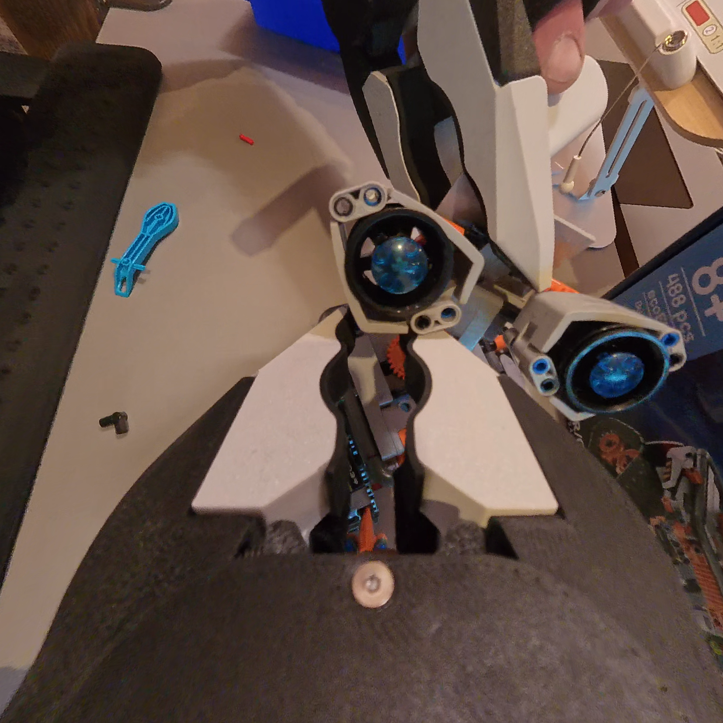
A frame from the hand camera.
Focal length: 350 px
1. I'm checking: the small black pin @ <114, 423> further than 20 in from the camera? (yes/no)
no
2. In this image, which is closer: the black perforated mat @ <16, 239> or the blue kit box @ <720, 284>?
the blue kit box
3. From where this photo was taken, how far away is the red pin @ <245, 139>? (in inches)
14.3 in
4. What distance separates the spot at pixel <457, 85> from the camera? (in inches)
3.9 in
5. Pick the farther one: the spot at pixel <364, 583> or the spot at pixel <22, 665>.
the spot at pixel <22, 665>
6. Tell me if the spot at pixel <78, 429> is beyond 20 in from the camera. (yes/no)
no
